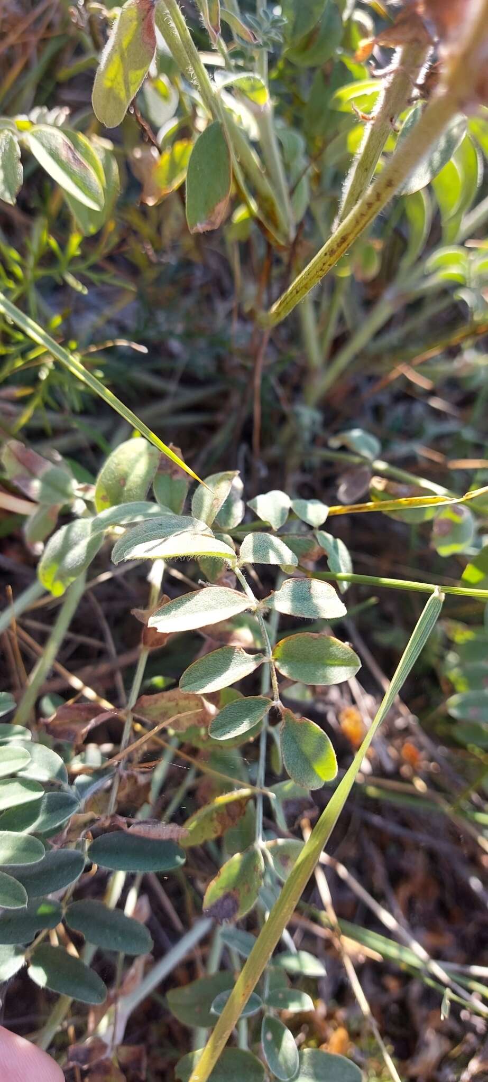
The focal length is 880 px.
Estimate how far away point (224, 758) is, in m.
0.21
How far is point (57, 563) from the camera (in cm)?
19.6
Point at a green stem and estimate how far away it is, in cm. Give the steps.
Position in the image: (384, 121)
Opposite edges: (341, 221), (416, 41)
Apparent span = sqrt((416 - 341)**2 + (221 - 41)**2) = 195 px
Physical span ~ 3.4 cm
Distance = focal length * physical span / apparent span = 880 * 3.4 / 195 = 15.3 cm
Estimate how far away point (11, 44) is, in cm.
27.8
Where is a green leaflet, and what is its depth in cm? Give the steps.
Position in the image: (208, 179)
Opposite edges: (202, 232), (215, 120)
Apparent span = sqrt((215 - 202)**2 + (232 - 120)**2) = 113 px
Physical span ~ 2.4 cm
Distance = focal length * physical span / apparent span = 880 * 2.4 / 113 = 18.7 cm
